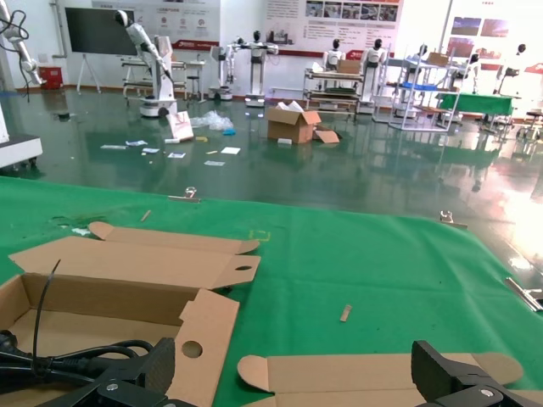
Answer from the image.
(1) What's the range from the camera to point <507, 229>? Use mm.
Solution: 2405
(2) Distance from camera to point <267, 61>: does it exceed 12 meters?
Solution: no
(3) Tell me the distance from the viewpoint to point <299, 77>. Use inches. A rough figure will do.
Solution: 226
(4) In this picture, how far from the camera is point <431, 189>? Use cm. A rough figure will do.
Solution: 305
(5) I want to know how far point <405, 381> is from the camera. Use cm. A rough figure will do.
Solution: 35
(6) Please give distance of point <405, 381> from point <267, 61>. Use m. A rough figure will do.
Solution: 5.96
